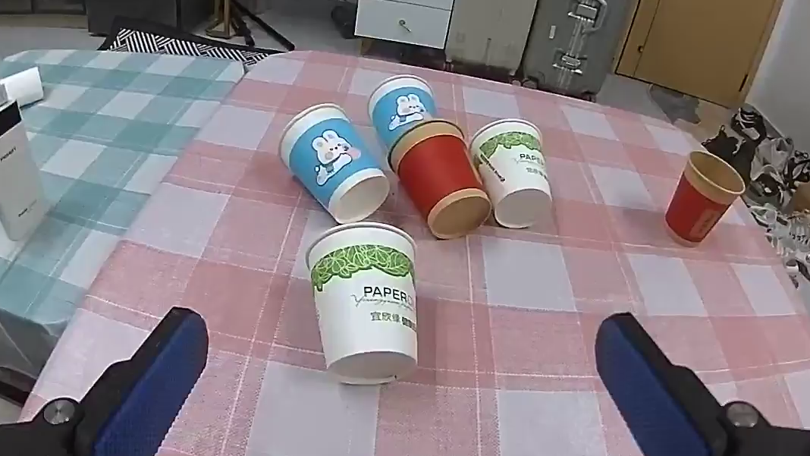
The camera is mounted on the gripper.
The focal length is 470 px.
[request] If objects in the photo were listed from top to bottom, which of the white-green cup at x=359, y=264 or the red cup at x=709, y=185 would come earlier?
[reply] the red cup
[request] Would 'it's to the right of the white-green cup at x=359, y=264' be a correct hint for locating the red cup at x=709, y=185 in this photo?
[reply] yes
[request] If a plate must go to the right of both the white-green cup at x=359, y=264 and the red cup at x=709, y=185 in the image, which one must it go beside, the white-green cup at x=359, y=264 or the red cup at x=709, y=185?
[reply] the red cup
